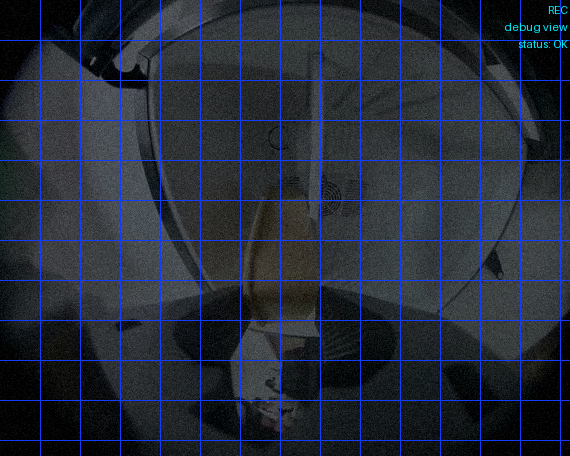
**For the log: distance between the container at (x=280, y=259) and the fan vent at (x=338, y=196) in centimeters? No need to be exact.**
approx. 24 centimetres

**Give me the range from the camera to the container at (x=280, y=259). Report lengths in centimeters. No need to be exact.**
approx. 9 centimetres

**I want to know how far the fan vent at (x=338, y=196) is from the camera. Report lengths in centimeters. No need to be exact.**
approx. 28 centimetres

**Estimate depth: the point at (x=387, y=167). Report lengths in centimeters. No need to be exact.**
approx. 23 centimetres

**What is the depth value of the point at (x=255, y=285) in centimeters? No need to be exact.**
approx. 8 centimetres

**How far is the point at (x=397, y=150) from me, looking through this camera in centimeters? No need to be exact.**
approx. 21 centimetres

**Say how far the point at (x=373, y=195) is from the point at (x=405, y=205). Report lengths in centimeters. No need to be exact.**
approx. 10 centimetres

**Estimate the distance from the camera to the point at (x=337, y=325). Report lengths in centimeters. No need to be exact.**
approx. 7 centimetres

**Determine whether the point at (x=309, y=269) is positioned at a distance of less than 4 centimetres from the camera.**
no

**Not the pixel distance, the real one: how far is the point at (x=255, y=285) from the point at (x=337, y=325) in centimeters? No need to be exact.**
approx. 6 centimetres

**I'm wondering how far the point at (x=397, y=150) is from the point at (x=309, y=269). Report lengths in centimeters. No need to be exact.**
approx. 31 centimetres

